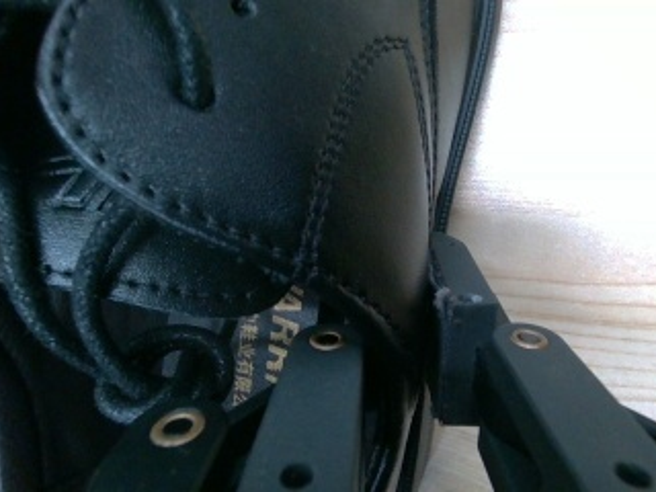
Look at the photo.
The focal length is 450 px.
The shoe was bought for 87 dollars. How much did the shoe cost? 87 dollars
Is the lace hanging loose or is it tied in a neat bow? Hanging loose
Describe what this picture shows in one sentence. A close-up of a black leather lace-up shoe on a pale wooden surface, with the dark jaws of a gripper around its edge.
Which is closer to the camera if you compare the spot at (478, 68) and the shoe near (238, 154)? the shoe near (238, 154)
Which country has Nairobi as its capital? Kenya
Is the spot at (474, 27) less than 50 mm out from the lens? Write 1 for yes and 0 for no. 0
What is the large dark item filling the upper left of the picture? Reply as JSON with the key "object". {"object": "black leather shoe"}
